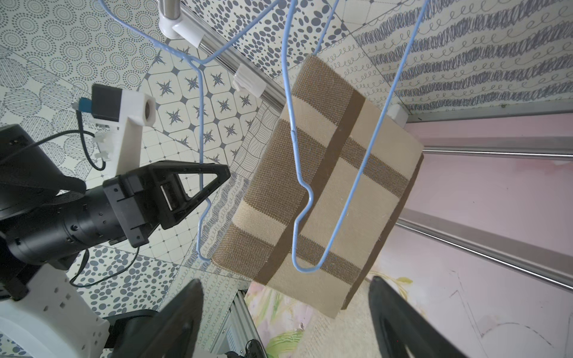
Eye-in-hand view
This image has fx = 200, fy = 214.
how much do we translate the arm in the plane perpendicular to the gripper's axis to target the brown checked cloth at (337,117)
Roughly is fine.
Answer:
right by 71 mm; up by 31 mm
